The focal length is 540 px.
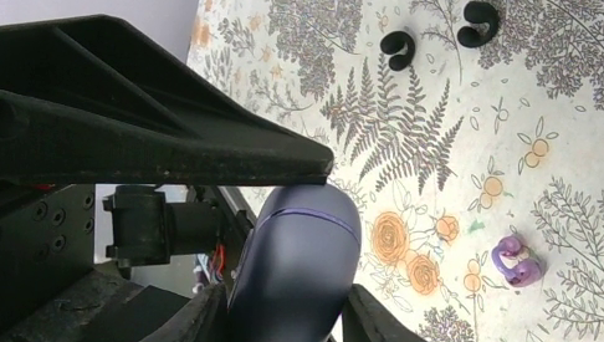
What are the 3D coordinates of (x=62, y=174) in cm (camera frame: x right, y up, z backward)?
(-5.2, -0.1, -11.5)

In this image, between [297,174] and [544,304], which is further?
[544,304]

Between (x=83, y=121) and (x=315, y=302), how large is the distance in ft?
0.214

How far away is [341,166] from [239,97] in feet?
0.690

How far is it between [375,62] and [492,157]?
0.132 metres

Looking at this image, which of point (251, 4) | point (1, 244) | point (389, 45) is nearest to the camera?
point (1, 244)

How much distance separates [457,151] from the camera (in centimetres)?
34.6

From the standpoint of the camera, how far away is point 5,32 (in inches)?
4.99

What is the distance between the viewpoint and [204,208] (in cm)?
62.9

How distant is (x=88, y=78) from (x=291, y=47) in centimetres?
39.4

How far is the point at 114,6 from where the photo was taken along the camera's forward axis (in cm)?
76.6

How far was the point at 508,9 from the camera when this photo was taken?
1.046ft

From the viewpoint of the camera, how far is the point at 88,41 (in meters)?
0.152

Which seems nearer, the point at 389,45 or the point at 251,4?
the point at 389,45

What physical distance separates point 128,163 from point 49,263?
74mm

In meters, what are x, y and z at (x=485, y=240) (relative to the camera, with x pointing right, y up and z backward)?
(0.111, -0.043, -0.326)

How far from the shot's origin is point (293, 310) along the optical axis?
0.125 metres

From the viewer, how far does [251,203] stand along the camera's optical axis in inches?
23.10

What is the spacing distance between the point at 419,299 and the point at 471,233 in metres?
0.065

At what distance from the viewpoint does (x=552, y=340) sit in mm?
284

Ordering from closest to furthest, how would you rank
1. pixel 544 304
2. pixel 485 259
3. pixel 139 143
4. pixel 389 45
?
pixel 139 143 → pixel 544 304 → pixel 485 259 → pixel 389 45

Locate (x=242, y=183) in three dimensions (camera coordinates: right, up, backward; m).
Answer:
(-0.015, -0.003, -0.134)

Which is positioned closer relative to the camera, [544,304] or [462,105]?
[544,304]
